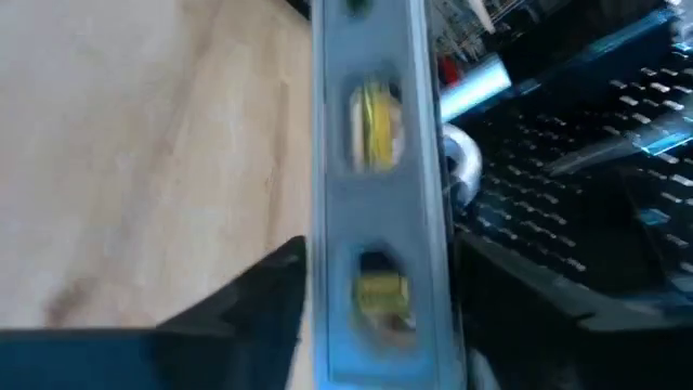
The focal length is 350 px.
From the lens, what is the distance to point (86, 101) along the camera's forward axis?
0.795 ft

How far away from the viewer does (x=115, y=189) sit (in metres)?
0.235

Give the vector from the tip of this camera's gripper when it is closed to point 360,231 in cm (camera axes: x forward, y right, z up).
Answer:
(-0.8, -0.7, 0.8)

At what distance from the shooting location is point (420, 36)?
109 millimetres

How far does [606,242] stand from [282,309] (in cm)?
36.8

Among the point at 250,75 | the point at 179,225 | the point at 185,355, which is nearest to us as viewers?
the point at 185,355

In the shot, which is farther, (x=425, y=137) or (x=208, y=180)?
(x=208, y=180)

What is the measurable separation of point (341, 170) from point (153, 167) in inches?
8.28

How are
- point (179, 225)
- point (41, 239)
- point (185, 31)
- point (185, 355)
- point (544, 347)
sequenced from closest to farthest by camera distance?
point (185, 355) → point (544, 347) → point (41, 239) → point (179, 225) → point (185, 31)

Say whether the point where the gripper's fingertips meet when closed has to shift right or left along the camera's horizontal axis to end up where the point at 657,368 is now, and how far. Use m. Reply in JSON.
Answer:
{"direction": "right", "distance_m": 0.029}

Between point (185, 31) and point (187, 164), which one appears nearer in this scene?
point (187, 164)

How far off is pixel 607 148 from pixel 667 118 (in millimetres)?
51

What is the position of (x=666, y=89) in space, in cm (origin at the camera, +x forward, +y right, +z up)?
(33.5, 30.8, 10.0)

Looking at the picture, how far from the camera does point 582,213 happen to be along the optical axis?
35.6 centimetres

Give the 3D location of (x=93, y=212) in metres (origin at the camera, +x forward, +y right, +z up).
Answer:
(0.219, -0.159, -0.012)

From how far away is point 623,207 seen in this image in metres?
0.333

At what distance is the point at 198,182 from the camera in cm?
28.4

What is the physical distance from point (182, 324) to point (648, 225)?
1.299 ft

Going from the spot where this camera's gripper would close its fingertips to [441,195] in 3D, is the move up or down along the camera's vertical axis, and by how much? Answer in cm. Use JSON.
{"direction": "up", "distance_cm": 1.8}

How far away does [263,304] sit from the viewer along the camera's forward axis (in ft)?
0.208

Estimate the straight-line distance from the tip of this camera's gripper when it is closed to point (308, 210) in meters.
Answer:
0.263

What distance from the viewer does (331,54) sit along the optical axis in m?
0.117

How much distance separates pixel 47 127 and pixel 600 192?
18.27 inches

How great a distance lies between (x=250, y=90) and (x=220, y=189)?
5.11 inches

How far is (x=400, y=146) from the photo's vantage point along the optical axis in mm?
104

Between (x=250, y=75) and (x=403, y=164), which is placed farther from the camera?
(x=250, y=75)

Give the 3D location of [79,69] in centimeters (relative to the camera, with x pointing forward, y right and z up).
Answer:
(24.7, -18.9, 8.8)
